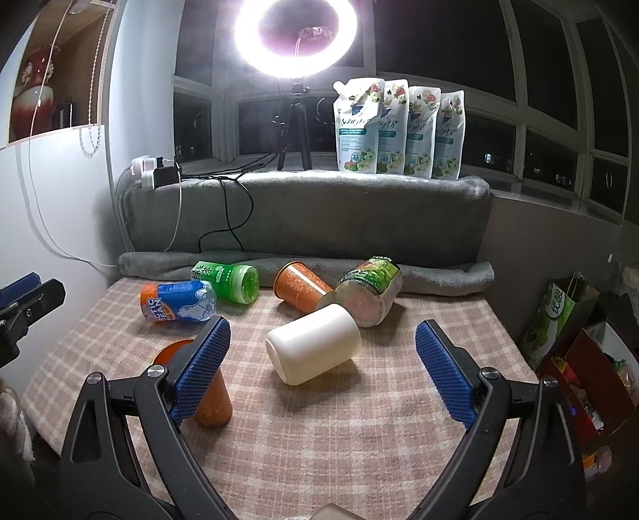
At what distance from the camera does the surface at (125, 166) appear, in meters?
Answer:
0.481m or so.
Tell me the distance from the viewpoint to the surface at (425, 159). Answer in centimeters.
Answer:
I'd say 48.1cm.
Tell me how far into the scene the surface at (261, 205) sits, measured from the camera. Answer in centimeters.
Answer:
About 43.3cm from the camera.
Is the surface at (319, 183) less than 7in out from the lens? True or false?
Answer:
false
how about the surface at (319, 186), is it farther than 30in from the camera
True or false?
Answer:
false
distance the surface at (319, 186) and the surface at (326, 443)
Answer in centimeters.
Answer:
Estimated: 37.5cm.
